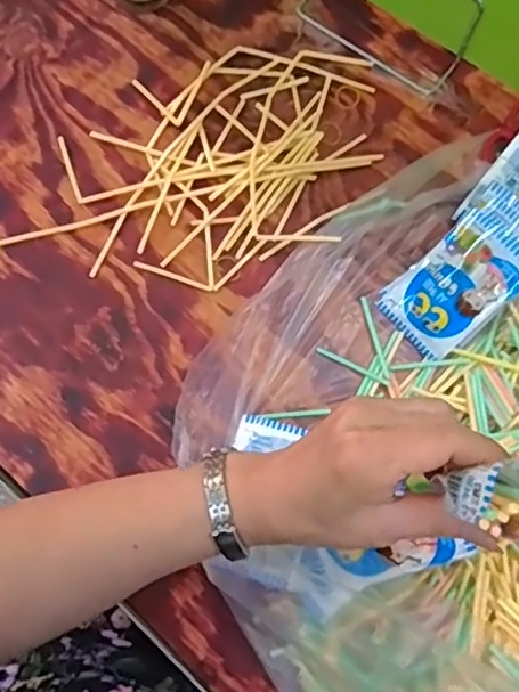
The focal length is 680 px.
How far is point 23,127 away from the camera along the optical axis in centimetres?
56.5

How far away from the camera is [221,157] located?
54.8cm

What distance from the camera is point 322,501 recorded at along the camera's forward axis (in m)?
0.314

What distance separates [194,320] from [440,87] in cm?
29.7

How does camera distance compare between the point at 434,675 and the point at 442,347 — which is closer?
the point at 434,675

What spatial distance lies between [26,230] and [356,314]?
274mm

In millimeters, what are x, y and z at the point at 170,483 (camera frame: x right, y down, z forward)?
(-46, 72, 354)

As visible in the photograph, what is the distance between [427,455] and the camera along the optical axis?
0.299m

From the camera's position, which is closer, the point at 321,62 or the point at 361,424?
the point at 361,424

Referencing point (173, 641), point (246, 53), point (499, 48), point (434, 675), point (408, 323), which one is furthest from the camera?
point (499, 48)

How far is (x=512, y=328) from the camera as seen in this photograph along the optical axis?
0.508m

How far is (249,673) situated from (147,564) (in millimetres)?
171

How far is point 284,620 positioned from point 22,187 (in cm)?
38.9

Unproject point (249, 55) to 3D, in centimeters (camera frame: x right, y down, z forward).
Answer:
(-0.9, -25.1, 57.8)

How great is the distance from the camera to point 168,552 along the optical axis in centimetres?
34.5

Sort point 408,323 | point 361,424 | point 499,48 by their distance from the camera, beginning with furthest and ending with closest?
point 499,48, point 408,323, point 361,424

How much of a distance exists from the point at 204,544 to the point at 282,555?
0.113m

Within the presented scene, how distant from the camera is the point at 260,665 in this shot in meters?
0.464

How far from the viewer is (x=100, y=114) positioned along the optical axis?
1.857 ft

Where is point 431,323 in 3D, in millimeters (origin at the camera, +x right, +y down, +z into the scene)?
(130, -17, 513)

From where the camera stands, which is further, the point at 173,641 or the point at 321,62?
the point at 321,62

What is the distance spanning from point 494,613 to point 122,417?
28.5 cm

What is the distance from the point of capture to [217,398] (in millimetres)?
501
